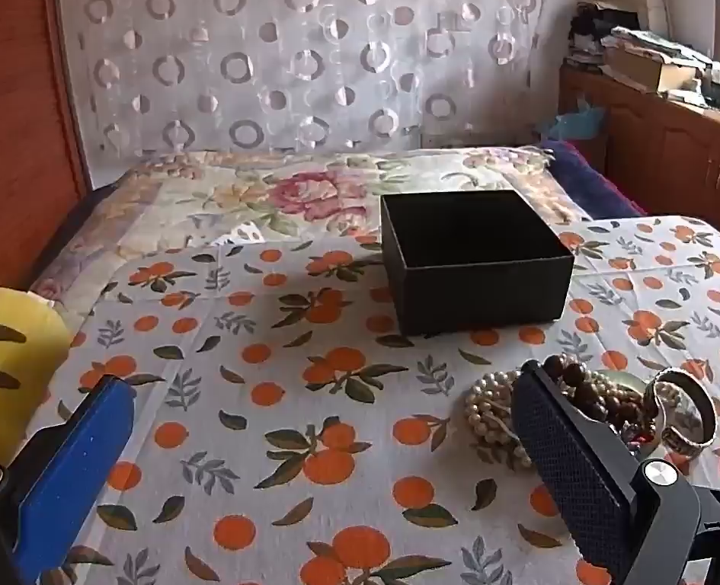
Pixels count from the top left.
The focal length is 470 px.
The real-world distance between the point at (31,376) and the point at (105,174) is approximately 200.3cm.
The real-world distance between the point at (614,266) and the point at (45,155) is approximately 125.1cm.
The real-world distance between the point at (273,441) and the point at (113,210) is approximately 102.0cm.
